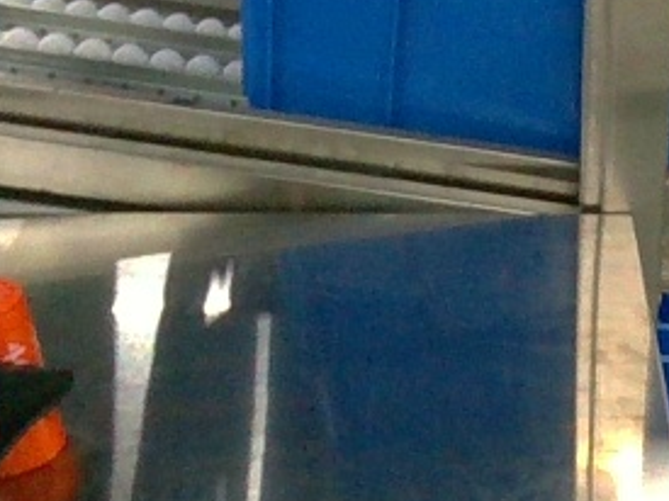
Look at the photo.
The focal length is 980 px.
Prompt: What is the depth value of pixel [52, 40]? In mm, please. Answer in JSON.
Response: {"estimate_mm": 1072}

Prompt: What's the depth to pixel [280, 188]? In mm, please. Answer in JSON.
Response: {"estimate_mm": 793}

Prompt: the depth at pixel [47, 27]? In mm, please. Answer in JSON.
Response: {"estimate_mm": 1142}

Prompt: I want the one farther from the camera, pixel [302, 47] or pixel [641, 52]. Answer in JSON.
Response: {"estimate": "pixel [302, 47]"}

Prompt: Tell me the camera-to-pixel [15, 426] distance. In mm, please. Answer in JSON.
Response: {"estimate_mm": 455}

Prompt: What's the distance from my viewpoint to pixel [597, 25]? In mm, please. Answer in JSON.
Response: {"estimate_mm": 676}

